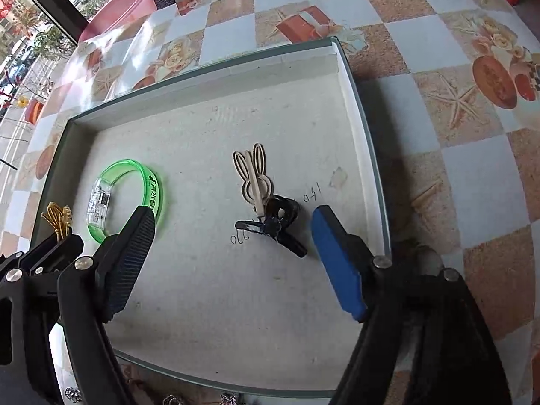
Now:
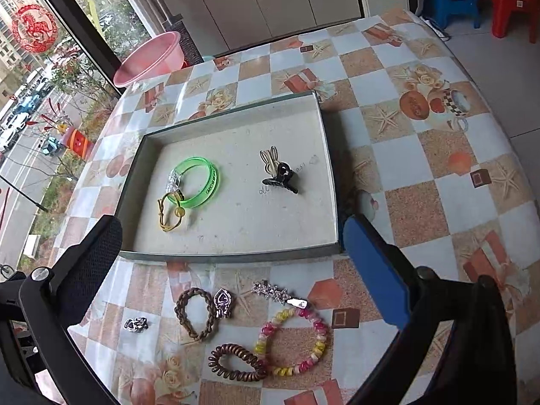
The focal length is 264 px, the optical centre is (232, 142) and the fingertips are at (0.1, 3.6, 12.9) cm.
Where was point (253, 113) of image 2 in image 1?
[224, 79]
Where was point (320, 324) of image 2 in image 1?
out of view
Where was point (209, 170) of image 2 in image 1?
[145, 185]
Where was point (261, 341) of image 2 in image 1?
out of view
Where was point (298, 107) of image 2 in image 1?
[304, 67]
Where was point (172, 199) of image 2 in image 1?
[93, 232]
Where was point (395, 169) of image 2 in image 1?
[479, 203]
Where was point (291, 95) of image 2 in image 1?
[290, 46]
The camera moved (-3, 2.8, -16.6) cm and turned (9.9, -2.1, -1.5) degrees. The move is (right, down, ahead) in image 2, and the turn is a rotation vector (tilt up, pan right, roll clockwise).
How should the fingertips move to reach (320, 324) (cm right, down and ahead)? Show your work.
Same point in image 1: out of view, so can't triangulate
Depth ≈ 18.5 cm
Right of the camera ≈ 7.9 cm
Down from the camera ≈ 16.3 cm
Offset = (right, down, depth) - fingertips = (7.9, 16.3, 18.5) - (0.1, 3.6, 12.9) = (7.8, 12.7, 5.6) cm
Would the fingertips close on that exact spot? no
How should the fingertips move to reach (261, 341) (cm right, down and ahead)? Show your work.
Same point in image 1: out of view, so can't triangulate
Depth ≈ 19.5 cm
Right of the camera ≈ 2.8 cm
Down from the camera ≈ 18.7 cm
Offset = (right, down, depth) - fingertips = (2.8, 18.7, 19.5) - (0.1, 3.6, 12.9) = (2.7, 15.1, 6.6) cm
Would the fingertips close on that exact spot? no
